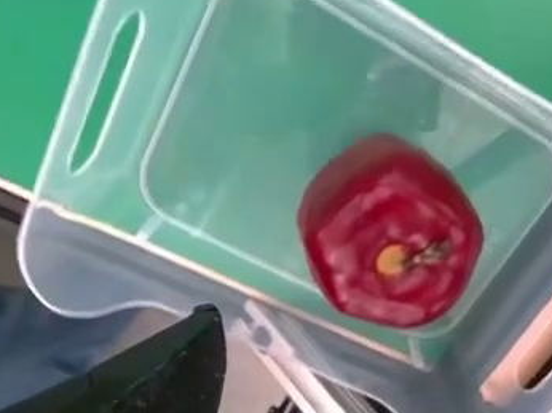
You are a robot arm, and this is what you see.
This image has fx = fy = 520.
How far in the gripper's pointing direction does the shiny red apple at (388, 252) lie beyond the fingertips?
Approx. 6.7 cm.
